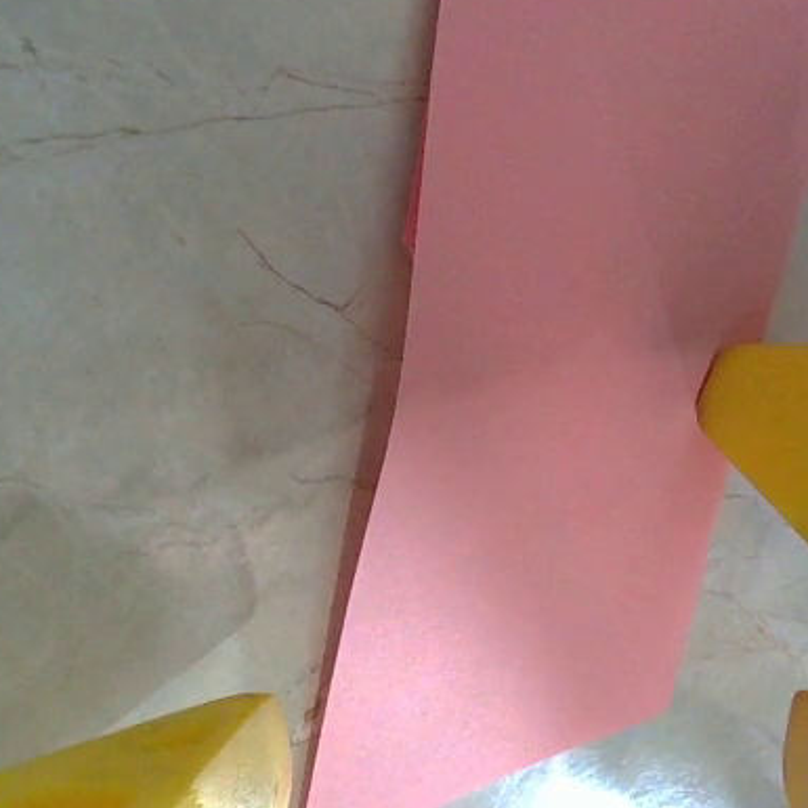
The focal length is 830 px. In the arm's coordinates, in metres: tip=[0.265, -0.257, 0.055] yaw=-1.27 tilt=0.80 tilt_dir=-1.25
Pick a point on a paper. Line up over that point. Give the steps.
Paper: pixel (639, 74)
Going straight down, the gripper lands at: (342, 597)
Offset right in the picture ≈ 0.056 m
Offset up in the picture ≈ 0.066 m
Picture right, in the arm's axes = (cos(yaw), sin(yaw)) = (cos(-1.27), sin(-1.27)) = (0.296, -0.955)
Picture up, in the arm's axes = (-sin(yaw), cos(yaw)) = (0.955, 0.296)
Move = offset right × picture right + offset up × picture up = 0.056 × (0.296, -0.955) + 0.066 × (0.955, 0.296) = (0.080, -0.034) m
Goal = tip + move = (0.265, -0.257) + (0.080, -0.034) = (0.345, -0.291) m
Length of the move = √(0.080² + (-0.034)²) = 0.087 m
Lined up before the move (within 0.02 m)? 0.087 ≥ 0.02, so no
